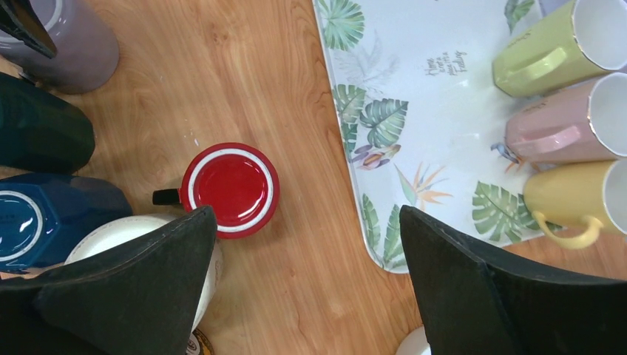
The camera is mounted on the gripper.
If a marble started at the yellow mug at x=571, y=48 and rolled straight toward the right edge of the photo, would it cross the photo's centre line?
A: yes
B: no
B

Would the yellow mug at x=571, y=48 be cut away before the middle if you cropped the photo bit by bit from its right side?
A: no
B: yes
B

